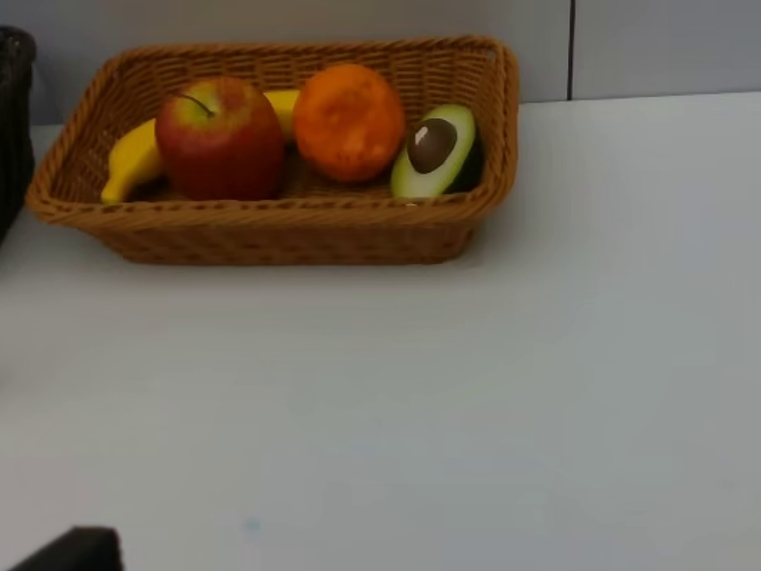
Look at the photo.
<question>What is the depth value of the banana @ (129, 157)? [inches]</question>
<answer>21.9 inches</answer>
<question>Longest side of the tan basket @ (270, 236) — how long? [inches]</question>
<answer>11.6 inches</answer>
